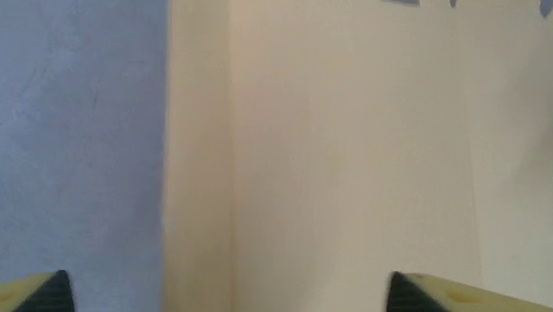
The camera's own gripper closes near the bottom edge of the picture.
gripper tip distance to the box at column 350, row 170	10.1cm.
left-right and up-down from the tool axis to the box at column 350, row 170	4.8cm right, 2.3cm down.
